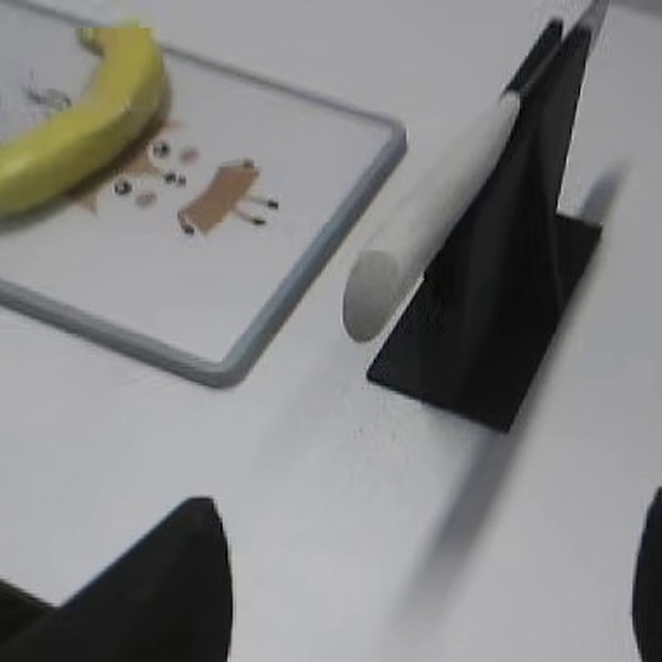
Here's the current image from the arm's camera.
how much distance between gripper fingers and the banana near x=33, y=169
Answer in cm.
42.4 centimeters
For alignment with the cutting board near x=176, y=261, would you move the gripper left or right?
left
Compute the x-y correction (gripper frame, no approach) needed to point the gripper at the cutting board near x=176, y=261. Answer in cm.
left 13.5 centimeters, then down 5.6 centimeters
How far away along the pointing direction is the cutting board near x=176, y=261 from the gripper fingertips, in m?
0.350 meters
